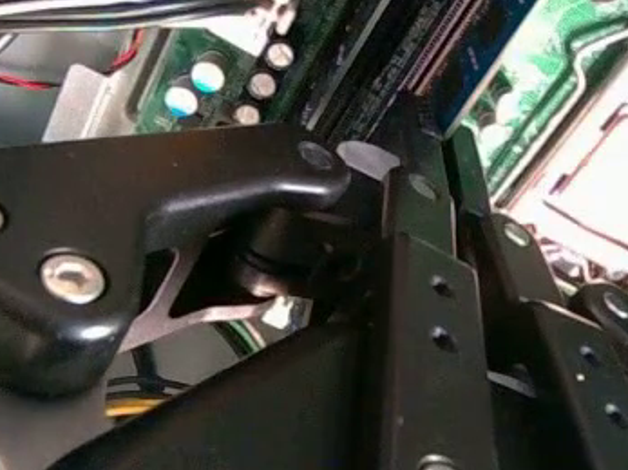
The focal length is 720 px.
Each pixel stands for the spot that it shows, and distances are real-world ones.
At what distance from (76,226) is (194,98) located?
9.9 centimetres

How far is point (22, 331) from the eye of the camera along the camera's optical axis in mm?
71

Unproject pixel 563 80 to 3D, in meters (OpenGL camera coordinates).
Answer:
(0.061, 0.038, -0.169)

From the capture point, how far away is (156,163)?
3.85 inches

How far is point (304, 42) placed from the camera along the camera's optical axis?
0.164 m

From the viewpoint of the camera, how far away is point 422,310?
9.0cm

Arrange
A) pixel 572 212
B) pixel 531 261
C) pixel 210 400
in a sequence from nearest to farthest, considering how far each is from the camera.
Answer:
pixel 210 400
pixel 531 261
pixel 572 212

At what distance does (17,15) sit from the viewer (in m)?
0.120

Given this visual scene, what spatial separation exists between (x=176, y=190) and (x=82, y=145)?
13 mm

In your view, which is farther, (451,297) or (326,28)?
(326,28)

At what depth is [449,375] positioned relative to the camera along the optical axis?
8.1cm

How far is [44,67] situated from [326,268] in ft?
0.406

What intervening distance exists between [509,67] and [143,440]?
13.3cm

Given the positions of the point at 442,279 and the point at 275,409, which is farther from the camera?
the point at 442,279

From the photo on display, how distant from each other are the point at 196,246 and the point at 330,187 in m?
0.024

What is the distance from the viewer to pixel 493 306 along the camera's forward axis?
0.112 metres

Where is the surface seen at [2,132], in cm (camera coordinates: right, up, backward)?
(-8.8, 2.9, -20.8)

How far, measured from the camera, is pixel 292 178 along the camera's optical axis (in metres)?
0.109

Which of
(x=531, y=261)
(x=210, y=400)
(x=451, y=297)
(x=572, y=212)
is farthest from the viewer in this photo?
(x=572, y=212)

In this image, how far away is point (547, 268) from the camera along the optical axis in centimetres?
12.2

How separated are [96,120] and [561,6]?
0.125 meters

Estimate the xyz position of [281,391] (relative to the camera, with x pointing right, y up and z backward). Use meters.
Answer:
(-0.003, -0.017, -0.079)

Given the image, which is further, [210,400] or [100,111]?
[100,111]
